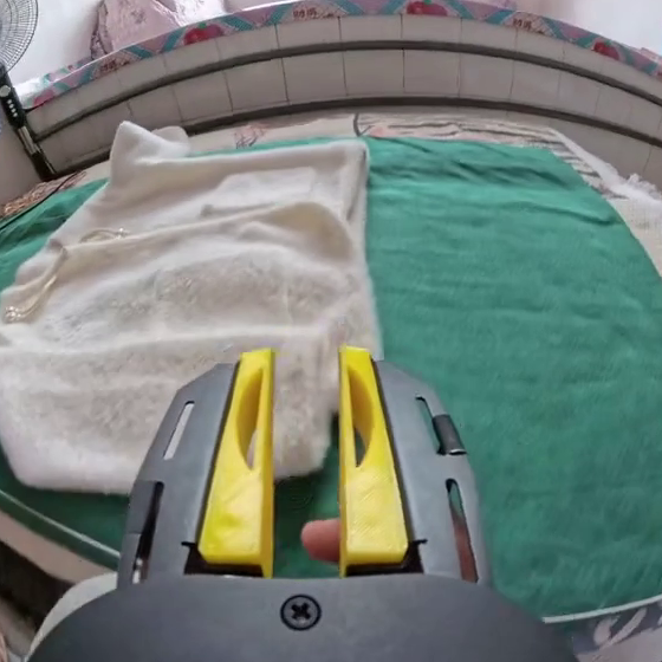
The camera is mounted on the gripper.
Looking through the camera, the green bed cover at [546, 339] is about 0.328 m away.
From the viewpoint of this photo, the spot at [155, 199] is 0.592 m away.
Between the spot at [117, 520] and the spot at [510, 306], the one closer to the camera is the spot at [117, 520].
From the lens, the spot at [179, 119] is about 1.297 m away.
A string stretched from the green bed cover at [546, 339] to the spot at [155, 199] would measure 0.705 m.
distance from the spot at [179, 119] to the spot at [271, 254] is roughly 1.418 m
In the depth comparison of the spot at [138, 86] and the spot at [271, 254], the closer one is the spot at [271, 254].
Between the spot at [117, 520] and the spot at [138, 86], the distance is 1.708 m.
